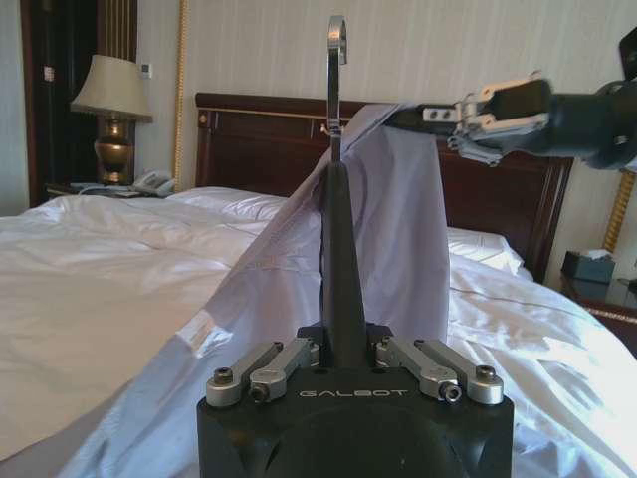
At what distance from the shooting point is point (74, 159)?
131.10 inches

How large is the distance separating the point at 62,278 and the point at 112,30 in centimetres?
238.8

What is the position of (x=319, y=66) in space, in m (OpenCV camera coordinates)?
(0.001, -0.928, 2.039)

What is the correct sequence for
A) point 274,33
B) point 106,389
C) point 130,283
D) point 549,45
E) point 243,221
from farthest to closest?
point 274,33 → point 549,45 → point 243,221 → point 130,283 → point 106,389

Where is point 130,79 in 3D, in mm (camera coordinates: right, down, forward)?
(-1092, -954, 2251)

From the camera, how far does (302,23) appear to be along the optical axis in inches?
79.96

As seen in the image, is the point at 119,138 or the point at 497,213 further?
the point at 119,138

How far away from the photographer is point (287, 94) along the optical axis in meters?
2.12

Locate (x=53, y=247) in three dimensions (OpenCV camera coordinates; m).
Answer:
(-0.713, 0.009, 1.041)

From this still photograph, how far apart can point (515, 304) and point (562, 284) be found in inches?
31.59

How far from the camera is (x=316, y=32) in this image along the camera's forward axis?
2009mm

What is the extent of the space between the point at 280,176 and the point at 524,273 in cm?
129.5

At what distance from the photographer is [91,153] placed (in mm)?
3405

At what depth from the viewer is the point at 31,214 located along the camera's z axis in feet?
4.75

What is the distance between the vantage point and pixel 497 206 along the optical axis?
1737 mm

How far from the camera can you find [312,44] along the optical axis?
6.645 ft

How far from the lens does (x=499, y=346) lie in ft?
2.44

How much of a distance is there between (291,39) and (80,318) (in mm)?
1878

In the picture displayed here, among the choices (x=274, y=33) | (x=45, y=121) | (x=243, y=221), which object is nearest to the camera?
(x=243, y=221)

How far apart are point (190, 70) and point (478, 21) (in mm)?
1615

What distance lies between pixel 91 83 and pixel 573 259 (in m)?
2.58

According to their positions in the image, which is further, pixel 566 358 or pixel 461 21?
pixel 461 21

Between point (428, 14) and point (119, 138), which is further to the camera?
point (119, 138)
